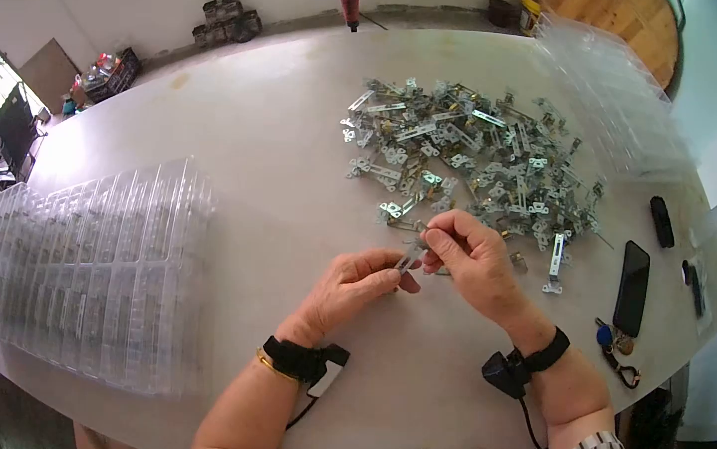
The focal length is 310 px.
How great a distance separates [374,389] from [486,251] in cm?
21.9

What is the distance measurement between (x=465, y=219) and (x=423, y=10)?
7.861 ft

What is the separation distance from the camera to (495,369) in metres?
0.301

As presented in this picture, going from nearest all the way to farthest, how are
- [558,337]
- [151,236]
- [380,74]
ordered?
[558,337] → [151,236] → [380,74]

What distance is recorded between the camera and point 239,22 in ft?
6.230

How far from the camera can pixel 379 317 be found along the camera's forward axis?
1.260ft

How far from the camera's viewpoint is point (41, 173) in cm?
56.9

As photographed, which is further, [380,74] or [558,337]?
[380,74]

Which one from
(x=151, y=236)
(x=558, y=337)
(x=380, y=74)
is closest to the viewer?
(x=558, y=337)

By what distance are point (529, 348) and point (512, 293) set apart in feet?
0.269

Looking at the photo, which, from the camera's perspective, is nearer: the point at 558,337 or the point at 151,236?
the point at 558,337

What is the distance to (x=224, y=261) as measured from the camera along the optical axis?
1.472 feet

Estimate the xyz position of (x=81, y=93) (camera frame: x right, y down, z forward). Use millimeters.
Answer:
(-2540, -1273, 1796)

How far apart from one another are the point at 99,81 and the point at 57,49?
1.124m

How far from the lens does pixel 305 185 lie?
1.609ft

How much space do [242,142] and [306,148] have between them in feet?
0.415

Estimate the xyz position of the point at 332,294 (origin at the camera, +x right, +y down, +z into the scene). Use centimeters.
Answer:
(-2.6, 7.4, 32.2)

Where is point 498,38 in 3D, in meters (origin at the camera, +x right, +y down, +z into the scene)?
(0.399, -0.498, 0.664)

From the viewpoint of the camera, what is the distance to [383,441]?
31.7 cm

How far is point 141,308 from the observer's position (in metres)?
0.330

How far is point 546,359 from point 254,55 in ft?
2.731

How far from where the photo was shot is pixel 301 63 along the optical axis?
620mm
